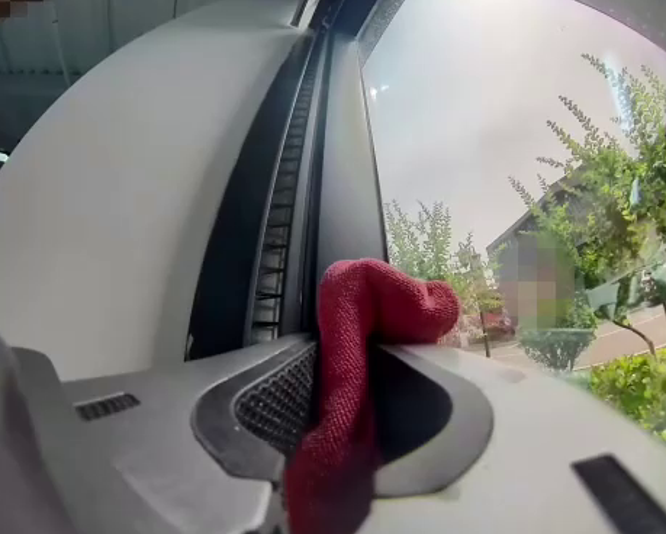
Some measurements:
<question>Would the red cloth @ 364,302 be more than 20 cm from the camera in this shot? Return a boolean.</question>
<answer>False</answer>
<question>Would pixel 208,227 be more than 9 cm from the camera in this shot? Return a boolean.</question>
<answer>True</answer>
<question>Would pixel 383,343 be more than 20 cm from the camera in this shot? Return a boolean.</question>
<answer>False</answer>
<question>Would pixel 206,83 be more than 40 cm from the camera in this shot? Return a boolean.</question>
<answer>False</answer>
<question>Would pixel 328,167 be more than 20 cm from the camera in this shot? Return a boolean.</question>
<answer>False</answer>
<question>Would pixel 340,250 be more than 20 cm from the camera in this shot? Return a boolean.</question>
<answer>False</answer>
